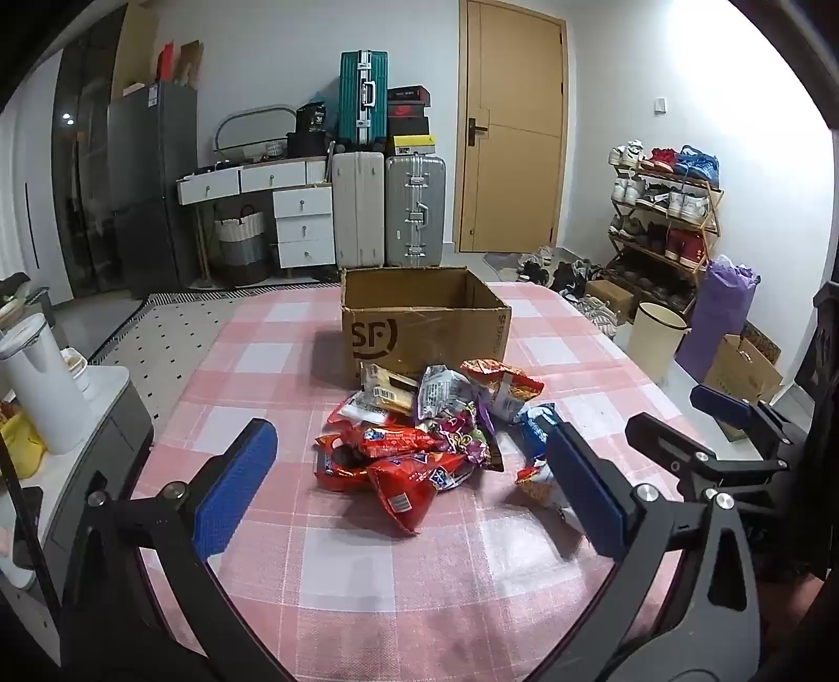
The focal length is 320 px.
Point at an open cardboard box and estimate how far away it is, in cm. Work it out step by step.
Pixel: (419, 320)
Edge pixels: (342, 326), (510, 317)
Apparent span = √((510 - 342)² + (326 - 317)²) = 168 px
True span ≈ 25.3 cm
Distance from the camera = focal length × true span / apparent span = 320 × 25.3 / 168 = 48.2 cm
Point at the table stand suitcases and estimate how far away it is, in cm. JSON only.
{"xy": [388, 209], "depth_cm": 230.2}
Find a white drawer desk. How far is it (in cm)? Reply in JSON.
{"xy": [294, 209], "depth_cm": 218.3}
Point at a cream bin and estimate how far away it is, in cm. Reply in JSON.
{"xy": [655, 341], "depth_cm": 132.1}
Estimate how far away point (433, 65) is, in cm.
222.1
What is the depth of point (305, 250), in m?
2.366
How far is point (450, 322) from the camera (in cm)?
47.2
